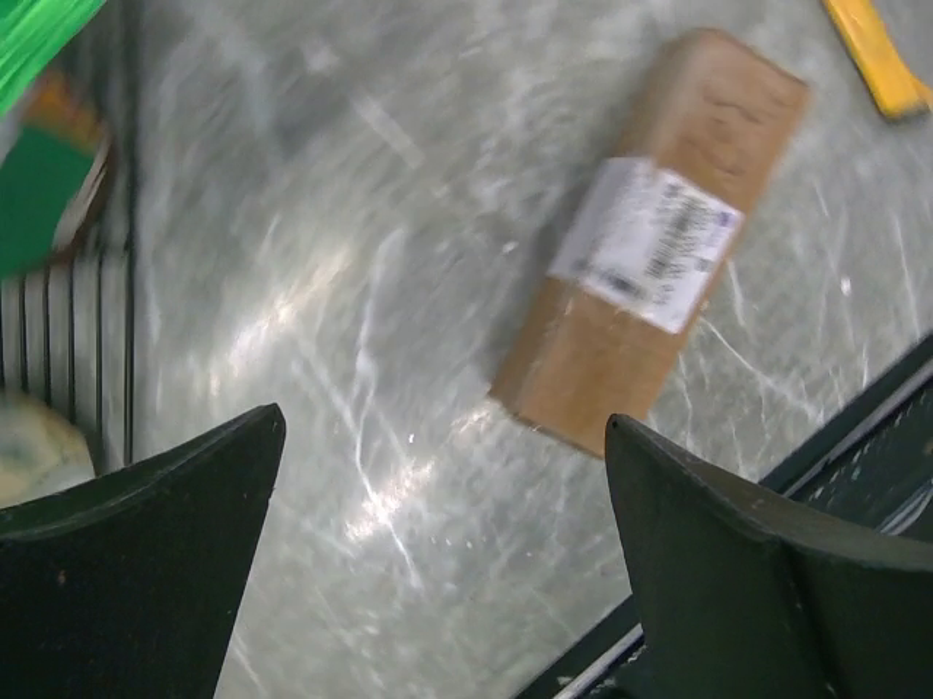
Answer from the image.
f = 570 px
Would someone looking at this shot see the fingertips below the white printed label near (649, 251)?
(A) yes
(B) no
A
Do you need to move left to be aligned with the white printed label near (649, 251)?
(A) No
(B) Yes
A
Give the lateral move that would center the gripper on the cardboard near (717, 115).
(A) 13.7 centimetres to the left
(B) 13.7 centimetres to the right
B
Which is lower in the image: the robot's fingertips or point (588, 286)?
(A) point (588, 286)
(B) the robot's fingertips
B
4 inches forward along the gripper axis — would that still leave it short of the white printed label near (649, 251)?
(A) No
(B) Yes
B
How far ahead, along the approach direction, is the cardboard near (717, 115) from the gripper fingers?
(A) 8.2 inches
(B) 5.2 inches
A
